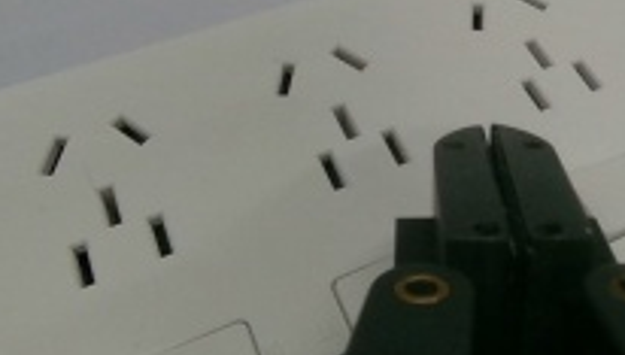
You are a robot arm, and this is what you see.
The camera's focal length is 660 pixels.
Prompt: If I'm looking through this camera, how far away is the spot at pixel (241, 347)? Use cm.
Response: 10.6 centimeters

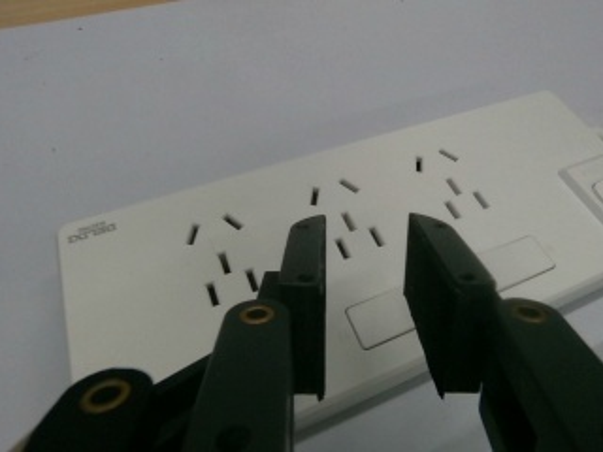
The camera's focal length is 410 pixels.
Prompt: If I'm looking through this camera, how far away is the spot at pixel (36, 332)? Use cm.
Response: 14.6 centimeters

